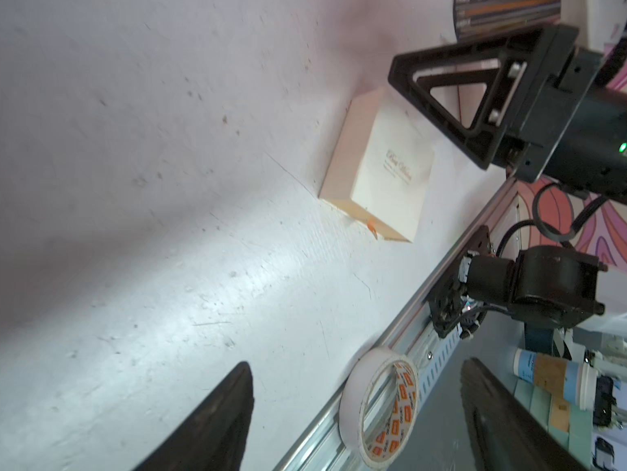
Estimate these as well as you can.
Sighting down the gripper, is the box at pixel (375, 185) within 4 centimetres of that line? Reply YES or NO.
YES

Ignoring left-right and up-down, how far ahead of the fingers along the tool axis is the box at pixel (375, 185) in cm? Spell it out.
thirteen centimetres

